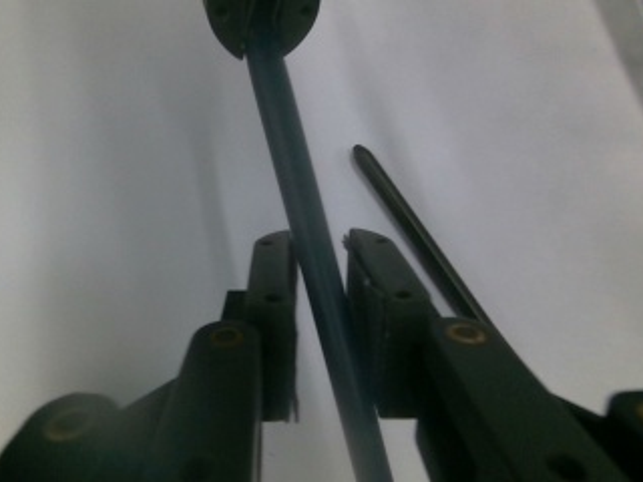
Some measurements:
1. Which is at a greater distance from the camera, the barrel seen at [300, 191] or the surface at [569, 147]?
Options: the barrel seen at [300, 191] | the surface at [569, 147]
the surface at [569, 147]
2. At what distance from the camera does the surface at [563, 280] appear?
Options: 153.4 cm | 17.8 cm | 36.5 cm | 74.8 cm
17.8 cm
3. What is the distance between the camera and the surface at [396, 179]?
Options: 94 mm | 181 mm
181 mm
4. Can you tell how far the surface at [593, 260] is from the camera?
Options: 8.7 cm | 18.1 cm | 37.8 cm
18.1 cm
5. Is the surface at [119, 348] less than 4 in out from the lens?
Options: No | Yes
No
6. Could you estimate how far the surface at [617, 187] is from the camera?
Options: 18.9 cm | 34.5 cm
18.9 cm
